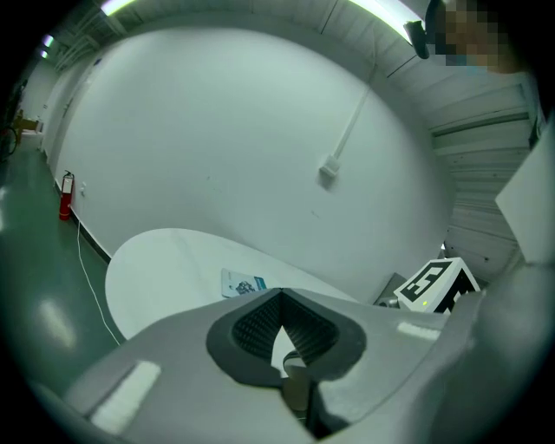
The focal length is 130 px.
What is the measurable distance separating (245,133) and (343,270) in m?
0.986

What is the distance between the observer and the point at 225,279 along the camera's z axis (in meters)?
0.330

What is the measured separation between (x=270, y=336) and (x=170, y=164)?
2.733ft

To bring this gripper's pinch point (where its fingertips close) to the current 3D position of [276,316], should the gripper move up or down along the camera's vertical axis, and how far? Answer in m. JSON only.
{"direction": "down", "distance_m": 0.023}

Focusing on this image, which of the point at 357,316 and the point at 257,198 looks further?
the point at 257,198

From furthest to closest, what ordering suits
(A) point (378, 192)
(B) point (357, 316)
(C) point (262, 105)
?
1. (A) point (378, 192)
2. (C) point (262, 105)
3. (B) point (357, 316)

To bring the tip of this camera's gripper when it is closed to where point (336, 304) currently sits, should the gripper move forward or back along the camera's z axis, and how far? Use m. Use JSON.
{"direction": "back", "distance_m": 0.035}

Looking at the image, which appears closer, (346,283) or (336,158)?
(336,158)

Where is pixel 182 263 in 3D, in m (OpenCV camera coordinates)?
(-0.252, 0.105, 0.292)

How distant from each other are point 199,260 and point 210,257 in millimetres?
46

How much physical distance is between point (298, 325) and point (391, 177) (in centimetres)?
108.1

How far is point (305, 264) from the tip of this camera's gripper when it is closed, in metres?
0.668

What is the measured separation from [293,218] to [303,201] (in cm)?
10.0

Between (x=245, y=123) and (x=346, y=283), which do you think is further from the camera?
(x=346, y=283)

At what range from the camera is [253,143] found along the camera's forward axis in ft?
1.927

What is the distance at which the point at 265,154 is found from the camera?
60.6 cm

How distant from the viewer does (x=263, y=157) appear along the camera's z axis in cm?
60.7

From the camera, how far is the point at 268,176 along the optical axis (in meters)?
0.627

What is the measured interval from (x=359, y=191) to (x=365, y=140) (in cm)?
34.1

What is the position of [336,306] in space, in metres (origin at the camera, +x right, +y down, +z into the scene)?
(0.038, 0.054, 0.072)

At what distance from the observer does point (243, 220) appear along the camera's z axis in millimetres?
647

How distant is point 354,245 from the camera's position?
763 millimetres

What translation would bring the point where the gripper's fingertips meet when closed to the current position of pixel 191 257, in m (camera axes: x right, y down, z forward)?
(-0.259, 0.047, 0.221)

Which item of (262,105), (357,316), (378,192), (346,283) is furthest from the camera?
(346,283)

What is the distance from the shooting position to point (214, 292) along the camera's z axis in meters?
0.270

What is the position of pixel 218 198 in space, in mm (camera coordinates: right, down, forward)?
(-296, -125, 612)

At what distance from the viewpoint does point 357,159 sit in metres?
0.668
